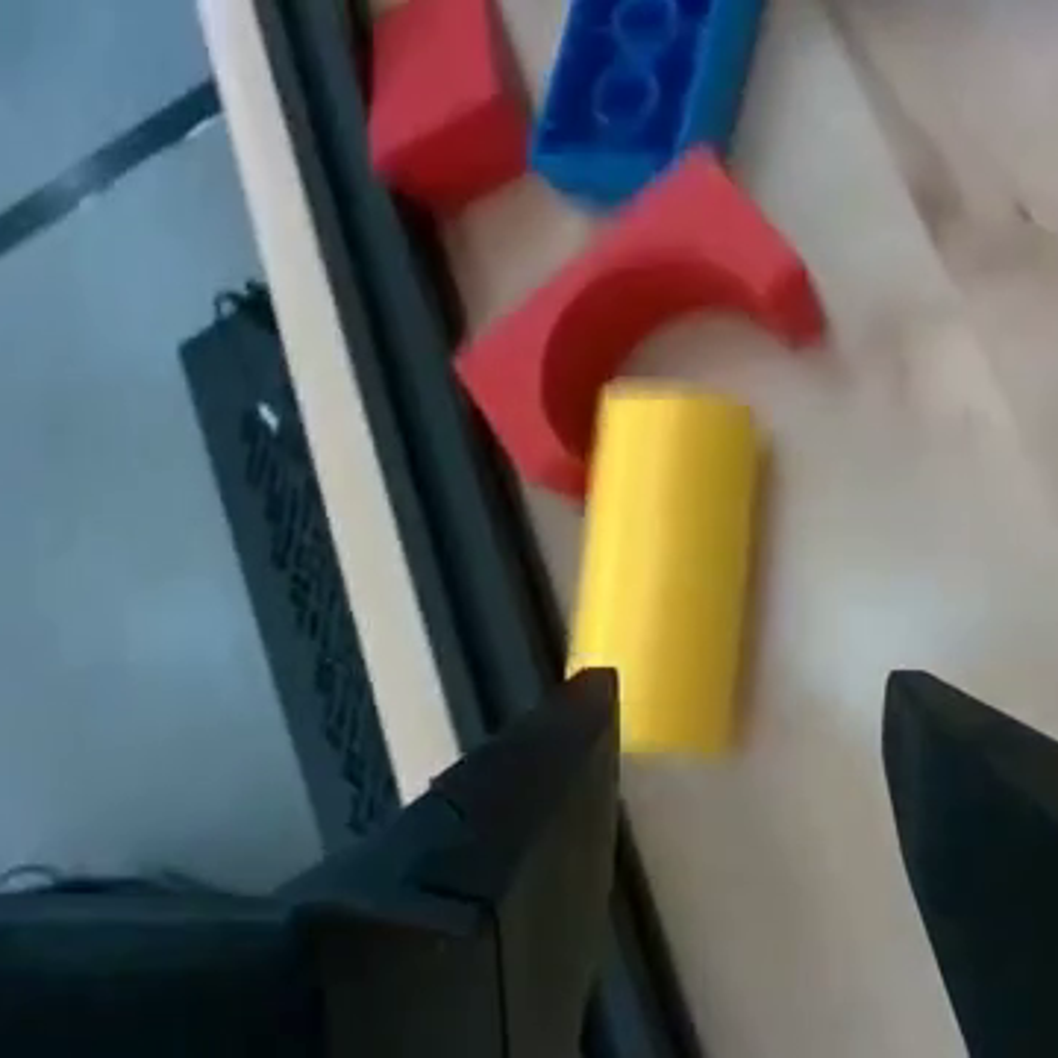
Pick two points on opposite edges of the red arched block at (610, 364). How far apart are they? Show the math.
Real size: about 5.8 cm
Endpoints: (510, 449), (771, 230)
Size in pixels = sqrt((771 - 510)^2 + (449 - 230)^2) = 341 px
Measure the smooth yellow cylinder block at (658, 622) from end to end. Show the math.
Real size: about 6.0 cm
Endpoints: (647, 749), (680, 392)
Size in pixels = sqrt((680 - 647)^2 + (749 - 392)^2) = 359 px
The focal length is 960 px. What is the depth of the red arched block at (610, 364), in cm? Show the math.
Distance = focal length * real size / size in pixels = 960 * 5.8 / 341 = 16.3 cm
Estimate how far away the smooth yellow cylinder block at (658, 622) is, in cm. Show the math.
Distance = focal length * real size / size in pixels = 960 * 6.0 / 359 = 16.0 cm
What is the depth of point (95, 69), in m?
1.51
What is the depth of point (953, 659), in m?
0.17
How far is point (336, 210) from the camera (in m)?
0.20
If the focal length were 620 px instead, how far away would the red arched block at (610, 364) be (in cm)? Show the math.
Distance = focal length * real size / size in pixels = 620 * 5.8 / 341 = 10.5 cm
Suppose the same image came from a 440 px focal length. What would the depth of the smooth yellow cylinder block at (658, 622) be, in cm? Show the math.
Distance = focal length * real size / size in pixels = 440 * 6.0 / 359 = 7.4 cm
